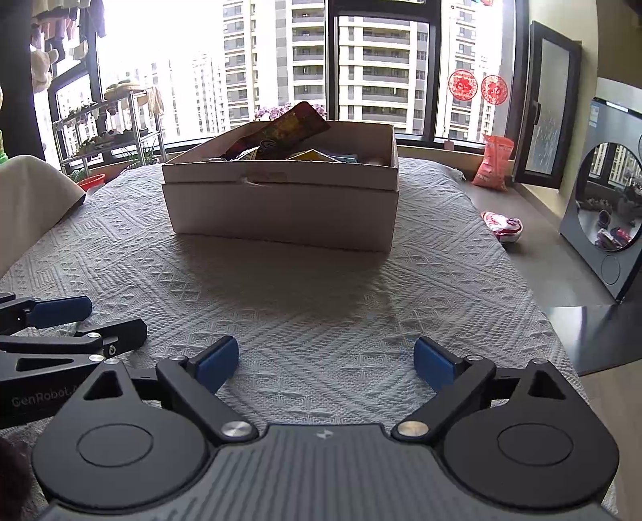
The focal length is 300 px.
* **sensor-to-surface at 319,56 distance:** 1.68 m
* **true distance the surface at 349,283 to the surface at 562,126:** 1.79 m
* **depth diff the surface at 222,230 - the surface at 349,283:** 0.04 m
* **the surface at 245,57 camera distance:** 1.69 m
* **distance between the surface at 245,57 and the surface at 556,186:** 2.23 m
